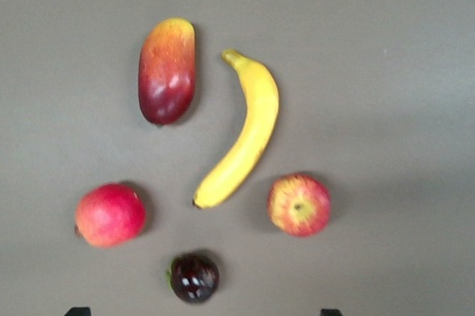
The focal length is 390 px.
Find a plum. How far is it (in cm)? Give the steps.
Pixel: (195, 275)
Edge pixels: (191, 254), (196, 303)
Apparent size = √((196 - 191)² + (303 - 254)²) = 49 px
True size ≈ 5.9 cm
Distance = focal length × true size / apparent size = 390 × 5.9 / 49 = 47.0 cm
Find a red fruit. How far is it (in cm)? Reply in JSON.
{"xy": [111, 214], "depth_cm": 43.9}
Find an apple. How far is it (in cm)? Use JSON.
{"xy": [299, 205], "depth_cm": 41.4}
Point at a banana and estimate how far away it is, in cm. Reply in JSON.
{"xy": [246, 134], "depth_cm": 44.0}
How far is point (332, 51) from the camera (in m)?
0.457
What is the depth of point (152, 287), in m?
0.512
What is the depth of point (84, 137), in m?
0.493
